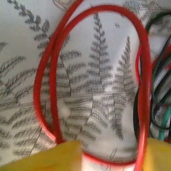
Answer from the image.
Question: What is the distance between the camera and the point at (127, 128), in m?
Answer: 0.122 meters

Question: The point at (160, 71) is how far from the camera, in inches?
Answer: 5.0 inches

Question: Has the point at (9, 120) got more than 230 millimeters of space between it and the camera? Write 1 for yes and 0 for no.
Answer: 0

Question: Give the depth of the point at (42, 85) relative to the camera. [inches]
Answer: 3.9 inches

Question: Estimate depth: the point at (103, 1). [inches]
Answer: 4.3 inches

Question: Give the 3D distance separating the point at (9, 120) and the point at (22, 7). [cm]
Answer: 5.2 centimeters

